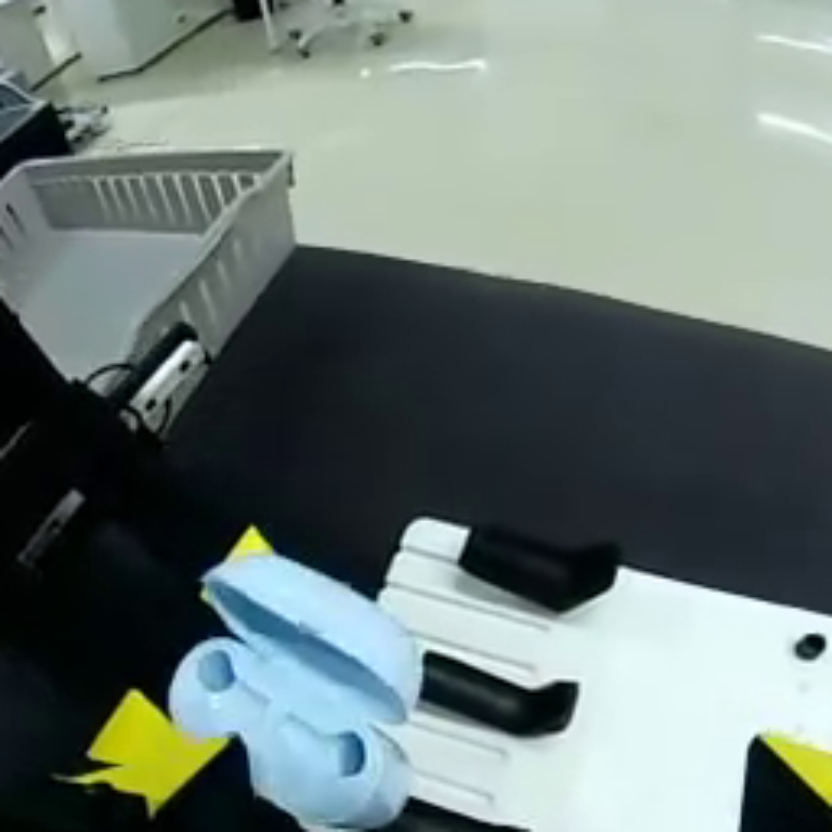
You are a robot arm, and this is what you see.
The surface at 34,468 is 0.174 meters above the table.
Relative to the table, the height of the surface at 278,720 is 0.176 meters.
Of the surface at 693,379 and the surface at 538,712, the surface at 693,379 is lower.
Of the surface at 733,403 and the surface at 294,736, the surface at 733,403 is lower.
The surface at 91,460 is 0.167 meters above the table.
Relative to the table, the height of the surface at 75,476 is 0.167 meters.
